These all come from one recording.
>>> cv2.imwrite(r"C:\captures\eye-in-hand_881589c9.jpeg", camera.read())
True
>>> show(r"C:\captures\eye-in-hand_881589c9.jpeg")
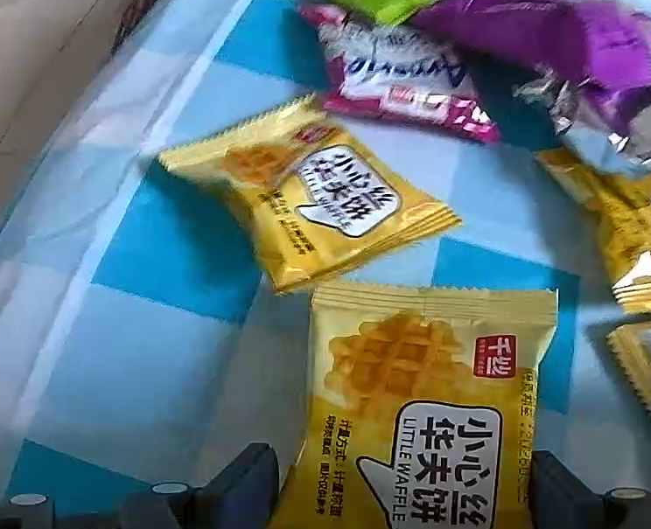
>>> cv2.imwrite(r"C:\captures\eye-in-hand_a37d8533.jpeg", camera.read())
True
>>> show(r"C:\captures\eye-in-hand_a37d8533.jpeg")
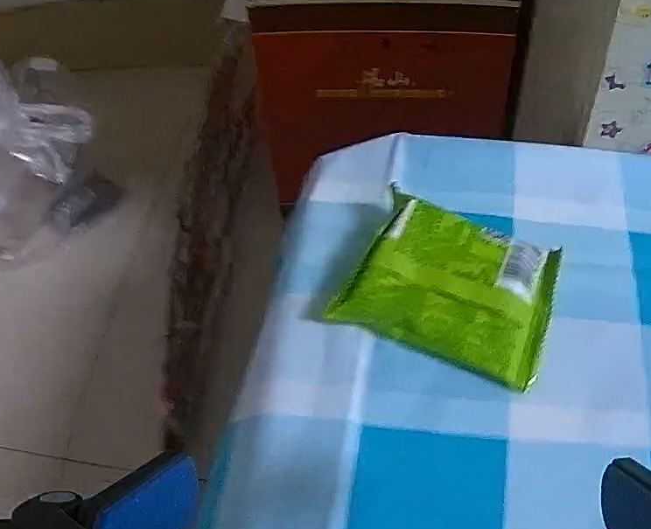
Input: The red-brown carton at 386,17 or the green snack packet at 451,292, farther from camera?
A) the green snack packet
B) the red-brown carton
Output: B
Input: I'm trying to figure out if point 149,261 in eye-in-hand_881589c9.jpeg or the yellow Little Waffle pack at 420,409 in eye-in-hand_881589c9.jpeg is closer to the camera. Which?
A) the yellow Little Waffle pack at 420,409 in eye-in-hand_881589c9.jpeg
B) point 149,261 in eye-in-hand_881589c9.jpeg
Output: A
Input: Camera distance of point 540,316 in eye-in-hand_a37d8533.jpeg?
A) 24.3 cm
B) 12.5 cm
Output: A
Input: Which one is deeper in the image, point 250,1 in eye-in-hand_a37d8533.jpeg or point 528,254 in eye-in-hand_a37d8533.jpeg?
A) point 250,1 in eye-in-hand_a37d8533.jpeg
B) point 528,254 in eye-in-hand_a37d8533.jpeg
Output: A
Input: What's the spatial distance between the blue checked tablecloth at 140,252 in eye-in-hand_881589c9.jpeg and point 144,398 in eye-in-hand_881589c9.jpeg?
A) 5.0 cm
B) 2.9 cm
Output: A
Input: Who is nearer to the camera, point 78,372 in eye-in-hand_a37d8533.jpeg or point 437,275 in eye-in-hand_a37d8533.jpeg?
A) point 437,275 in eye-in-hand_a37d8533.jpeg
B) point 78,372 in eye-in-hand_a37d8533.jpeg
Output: A
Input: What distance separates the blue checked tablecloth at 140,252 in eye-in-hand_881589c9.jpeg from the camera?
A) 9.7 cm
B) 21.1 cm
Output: B
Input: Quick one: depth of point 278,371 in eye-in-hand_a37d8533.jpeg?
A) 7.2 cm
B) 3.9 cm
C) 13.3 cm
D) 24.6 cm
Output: D
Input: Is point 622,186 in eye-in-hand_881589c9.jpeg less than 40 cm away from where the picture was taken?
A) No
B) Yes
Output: B
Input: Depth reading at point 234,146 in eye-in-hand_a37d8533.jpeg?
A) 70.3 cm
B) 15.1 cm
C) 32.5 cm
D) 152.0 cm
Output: A
